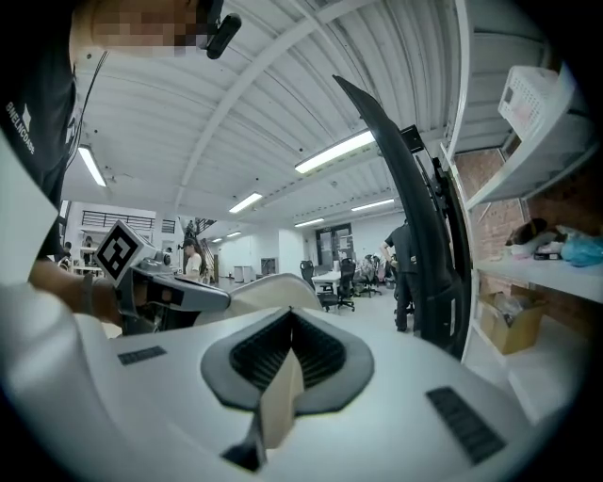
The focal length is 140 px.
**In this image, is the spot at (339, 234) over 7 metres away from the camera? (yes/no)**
No

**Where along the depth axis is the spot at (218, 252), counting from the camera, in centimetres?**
517.7 centimetres

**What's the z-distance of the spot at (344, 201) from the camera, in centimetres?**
423.1 centimetres

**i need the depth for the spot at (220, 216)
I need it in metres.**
4.020 metres

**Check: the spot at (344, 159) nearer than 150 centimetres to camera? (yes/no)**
No

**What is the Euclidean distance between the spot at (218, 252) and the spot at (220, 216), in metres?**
1.841 metres

